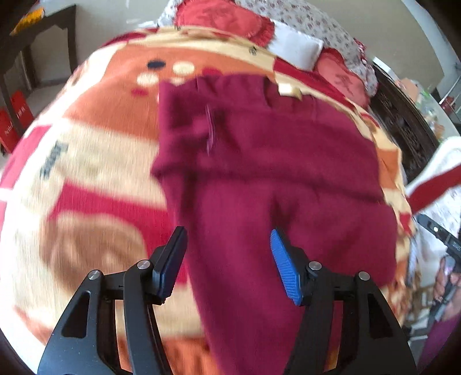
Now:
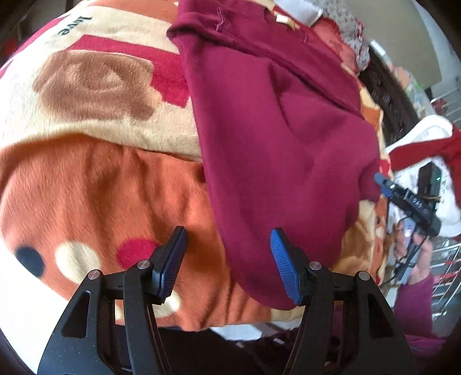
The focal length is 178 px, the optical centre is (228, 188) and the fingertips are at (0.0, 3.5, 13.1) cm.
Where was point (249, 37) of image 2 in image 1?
[247, 149]
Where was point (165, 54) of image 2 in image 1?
[154, 215]
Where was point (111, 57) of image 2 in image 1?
[103, 230]
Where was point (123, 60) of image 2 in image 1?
[115, 236]
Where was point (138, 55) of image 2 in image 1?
[126, 218]
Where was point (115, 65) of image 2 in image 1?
[109, 242]
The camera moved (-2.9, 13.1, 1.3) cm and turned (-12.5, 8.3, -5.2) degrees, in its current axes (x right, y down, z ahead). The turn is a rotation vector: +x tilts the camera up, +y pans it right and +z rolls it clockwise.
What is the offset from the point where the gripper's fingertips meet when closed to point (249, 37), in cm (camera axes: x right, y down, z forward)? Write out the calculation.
In image 1: (247, 149)
Lens distortion: too large to triangulate
Depth ≈ 18.9 cm
Right of the camera ≈ 3.1 cm
Down from the camera ≈ -22.1 cm
From the fingertips = (right, down, depth) − fingertips = (3.1, -22.1, 18.9) − (0.0, 3.5, 13.1) = (3.1, -25.6, 5.8) cm
Is that point where the fingertips would close? no
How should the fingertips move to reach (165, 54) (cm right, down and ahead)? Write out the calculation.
In image 1: (154, 215)
Lens distortion: too large to triangulate
Depth ≈ 14.9 cm
Right of the camera ≈ -7.1 cm
Down from the camera ≈ -15.0 cm
From the fingertips = (right, down, depth) − fingertips = (-7.1, -15.0, 14.9) − (0.0, 3.5, 13.1) = (-7.1, -18.5, 1.8) cm
Is that point where the fingertips would close? no
